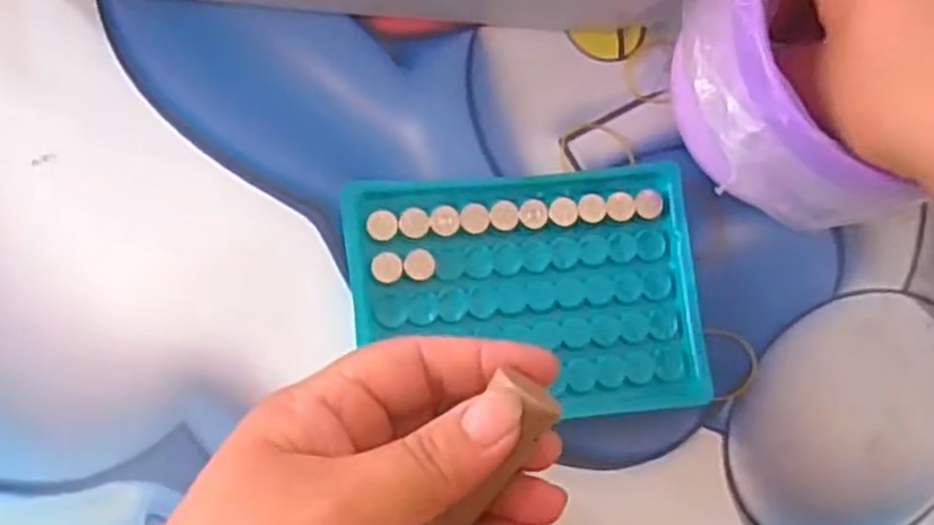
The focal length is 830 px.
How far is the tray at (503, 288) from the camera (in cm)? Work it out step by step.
Edge pixels: (349, 286), (697, 286)
True size ~ 13.2 cm
Size in pixels = 697 - 349 = 348 px
Distance = focal length * true size / size in pixels = 830 * 13.2 / 348 = 31.5 cm
